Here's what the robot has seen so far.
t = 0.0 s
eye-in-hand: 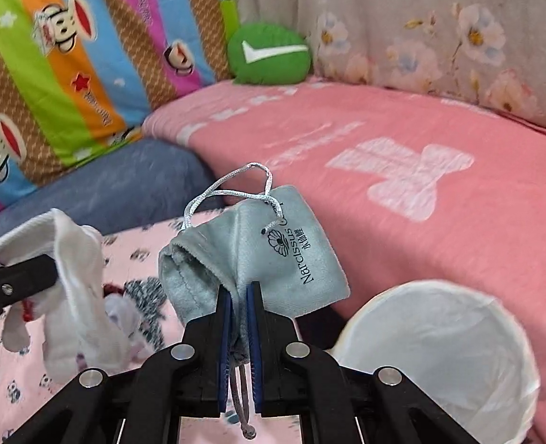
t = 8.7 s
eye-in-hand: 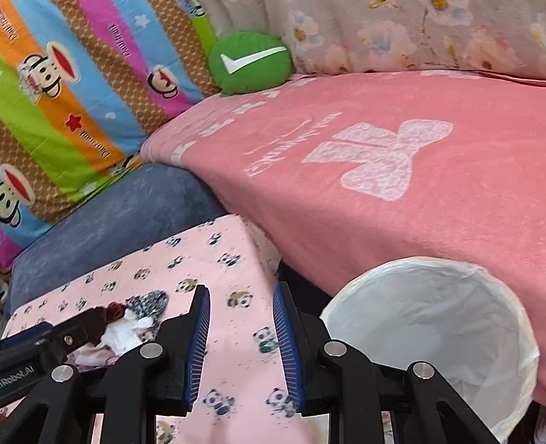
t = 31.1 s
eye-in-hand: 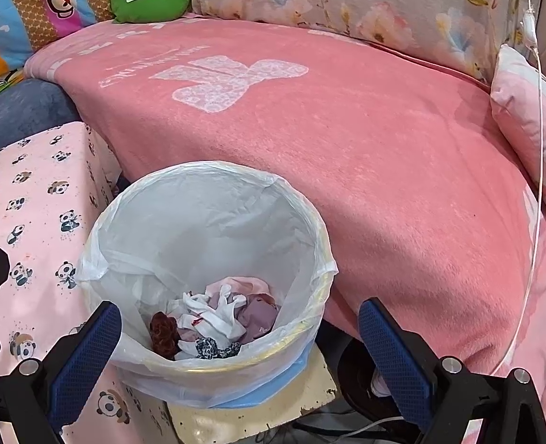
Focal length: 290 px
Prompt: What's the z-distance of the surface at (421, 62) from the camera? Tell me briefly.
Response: That's 665mm.

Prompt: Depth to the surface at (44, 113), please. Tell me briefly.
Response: I'd say 592mm.

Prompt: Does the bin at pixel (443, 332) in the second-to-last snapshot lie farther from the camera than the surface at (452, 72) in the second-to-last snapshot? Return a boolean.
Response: false

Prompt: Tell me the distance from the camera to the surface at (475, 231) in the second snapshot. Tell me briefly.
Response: I'd estimate 282mm.

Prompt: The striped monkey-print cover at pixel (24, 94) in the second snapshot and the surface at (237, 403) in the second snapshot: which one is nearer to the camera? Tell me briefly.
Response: The surface at (237, 403) in the second snapshot is closest.

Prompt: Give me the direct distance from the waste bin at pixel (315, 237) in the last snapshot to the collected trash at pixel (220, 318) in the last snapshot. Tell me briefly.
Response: It's about 185mm.

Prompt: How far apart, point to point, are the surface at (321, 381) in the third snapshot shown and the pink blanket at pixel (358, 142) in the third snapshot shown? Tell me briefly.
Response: It comes to 356mm.

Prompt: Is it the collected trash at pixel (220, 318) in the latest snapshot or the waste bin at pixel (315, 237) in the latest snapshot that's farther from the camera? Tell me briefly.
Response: Looks like the collected trash.

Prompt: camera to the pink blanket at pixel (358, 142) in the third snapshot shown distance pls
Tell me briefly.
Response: Roughly 359mm.

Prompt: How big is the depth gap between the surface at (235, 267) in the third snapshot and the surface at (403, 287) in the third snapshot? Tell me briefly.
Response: Roughly 165mm farther from the camera.

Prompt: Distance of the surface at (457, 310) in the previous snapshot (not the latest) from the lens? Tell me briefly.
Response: Looks like 304mm.

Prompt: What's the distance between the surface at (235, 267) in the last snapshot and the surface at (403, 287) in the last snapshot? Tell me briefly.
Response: Looks like 254mm.

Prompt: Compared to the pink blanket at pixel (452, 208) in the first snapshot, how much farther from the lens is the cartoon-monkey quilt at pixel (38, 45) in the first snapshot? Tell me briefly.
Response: Around 187mm, I think.

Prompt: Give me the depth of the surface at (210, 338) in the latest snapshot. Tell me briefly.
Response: It's 363mm away.

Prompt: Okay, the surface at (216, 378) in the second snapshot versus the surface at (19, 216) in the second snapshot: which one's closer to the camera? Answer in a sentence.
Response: The surface at (216, 378) in the second snapshot is nearer the lens.

